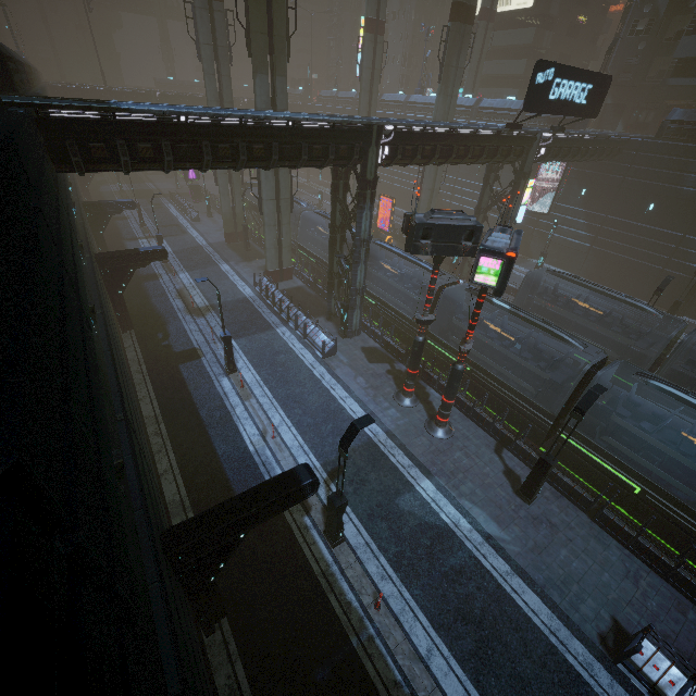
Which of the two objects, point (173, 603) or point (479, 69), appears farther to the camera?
point (479, 69)

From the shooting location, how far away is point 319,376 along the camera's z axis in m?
19.6

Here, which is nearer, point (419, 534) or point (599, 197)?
point (419, 534)

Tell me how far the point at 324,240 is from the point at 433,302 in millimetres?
12019

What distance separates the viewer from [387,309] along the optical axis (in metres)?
23.2

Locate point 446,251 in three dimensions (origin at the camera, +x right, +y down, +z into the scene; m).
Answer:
(3.84, -3.75, 13.57)

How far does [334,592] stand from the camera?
11.1m

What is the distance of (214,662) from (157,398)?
37.9 ft

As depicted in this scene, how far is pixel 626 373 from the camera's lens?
18500mm

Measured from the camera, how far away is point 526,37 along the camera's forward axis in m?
43.1

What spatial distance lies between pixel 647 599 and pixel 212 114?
21.5 meters

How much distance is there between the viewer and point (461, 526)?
43.0ft

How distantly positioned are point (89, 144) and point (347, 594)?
16.3 m

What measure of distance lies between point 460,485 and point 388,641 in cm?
628

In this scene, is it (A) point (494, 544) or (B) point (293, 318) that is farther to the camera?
(B) point (293, 318)

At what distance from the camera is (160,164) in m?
12.4

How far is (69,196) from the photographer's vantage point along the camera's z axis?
14.5 meters

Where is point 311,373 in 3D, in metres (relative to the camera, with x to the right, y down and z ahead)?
(-2.07, 1.45, 19.78)

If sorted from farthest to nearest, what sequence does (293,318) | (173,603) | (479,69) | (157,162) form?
1. (479,69)
2. (293,318)
3. (157,162)
4. (173,603)

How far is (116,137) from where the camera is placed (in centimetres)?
1152

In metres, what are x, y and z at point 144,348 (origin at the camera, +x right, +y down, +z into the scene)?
(-12.06, 0.03, 20.58)

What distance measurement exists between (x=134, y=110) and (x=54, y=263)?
771 cm

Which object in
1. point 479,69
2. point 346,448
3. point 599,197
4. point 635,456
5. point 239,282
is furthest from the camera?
point 479,69
